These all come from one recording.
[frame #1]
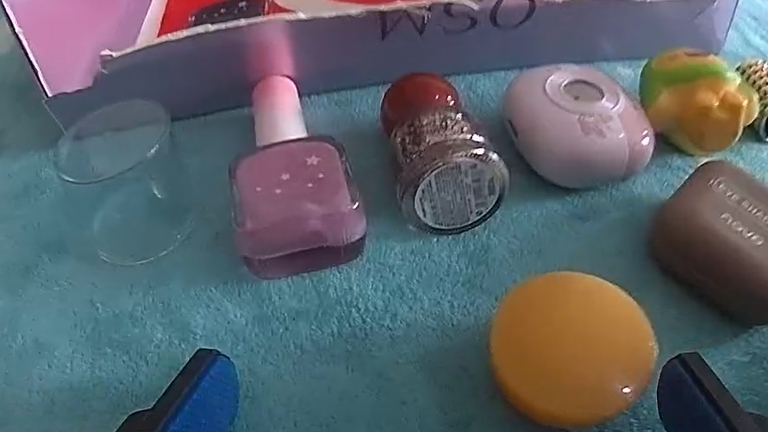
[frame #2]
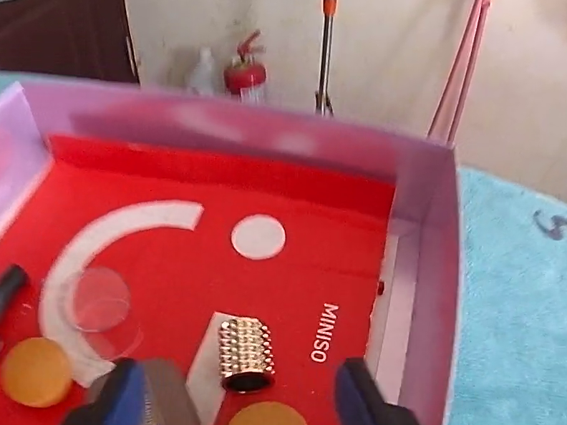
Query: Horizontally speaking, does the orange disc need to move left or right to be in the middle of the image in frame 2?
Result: right
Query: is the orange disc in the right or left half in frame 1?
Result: right
